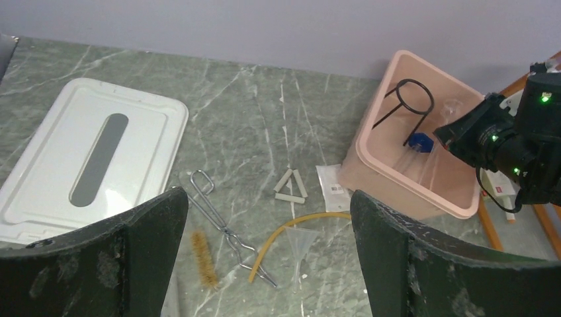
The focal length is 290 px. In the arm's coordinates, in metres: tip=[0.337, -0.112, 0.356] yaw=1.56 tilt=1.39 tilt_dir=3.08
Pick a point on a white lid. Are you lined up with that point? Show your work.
White lid: pixel (92, 168)
Going straight down, the gripper lands at: (219, 271)
Gap right in the picture ≈ -0.217 m
Gap up in the picture ≈ 0.141 m
Picture right, in the arm's axes = (cos(yaw), sin(yaw)) = (cos(1.56), sin(1.56)) = (0.011, 1.000)
Picture up, in the arm's axes = (-sin(yaw), cos(yaw)) = (-1.000, 0.011)
Move = gap right · picture right + gap up · picture up = -0.217 · (0.011, 1.000) + 0.141 · (-1.000, 0.011) = (-0.143, -0.215) m
Target = tip + move = (0.337, -0.112) + (-0.143, -0.215) = (0.194, -0.327) m
Length of the move = √((-0.143)² + (-0.215)²) = 0.258 m
Lined up (within 0.02 m)? 0.258 ≥ 0.02, so no
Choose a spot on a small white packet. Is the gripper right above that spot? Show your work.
Small white packet: pixel (335, 193)
Going straight down, the gripper lands at: (219, 271)
Gap right in the picture ≈ 0.204 m
Gap up in the picture ≈ 0.150 m
Picture right, in the arm's axes = (cos(yaw), sin(yaw)) = (cos(1.56), sin(1.56)) = (0.011, 1.000)
Picture up, in the arm's axes = (-sin(yaw), cos(yaw)) = (-1.000, 0.011)
Move = gap right · picture right + gap up · picture up = 0.204 · (0.011, 1.000) + 0.150 · (-1.000, 0.011) = (-0.148, 0.206) m
Target = tip + move = (0.337, -0.112) + (-0.148, 0.206) = (0.189, 0.094) m
Length of the move = √((-0.148)² + 0.206²) = 0.254 m
Lined up (within 0.02 m)? 0.254 ≥ 0.02, so no
